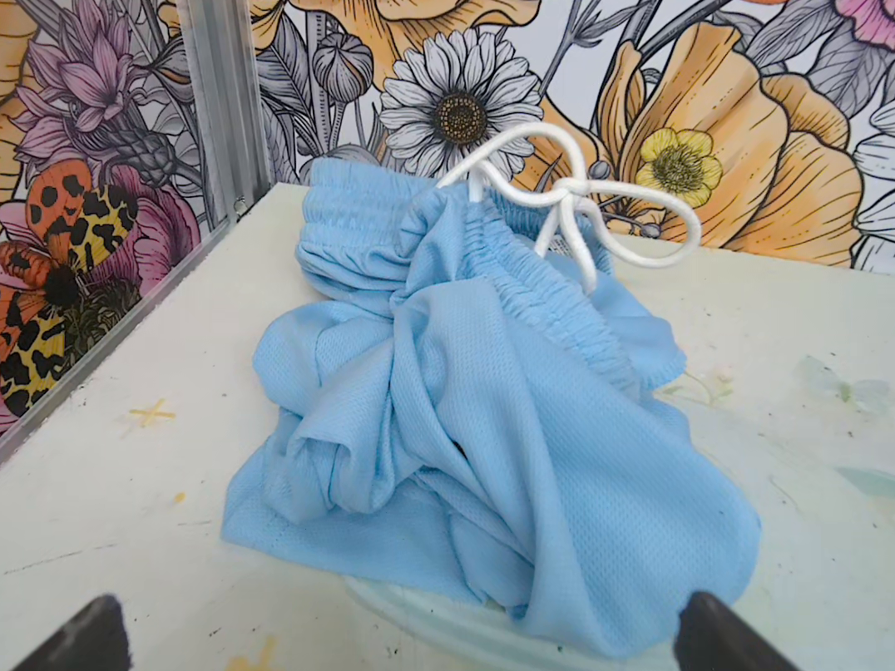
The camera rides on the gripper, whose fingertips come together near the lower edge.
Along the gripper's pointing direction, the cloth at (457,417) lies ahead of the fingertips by 10.0cm.
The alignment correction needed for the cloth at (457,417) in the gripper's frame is 2.0cm to the right and 3.2cm down.
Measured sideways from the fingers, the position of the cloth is 2.0cm to the right.
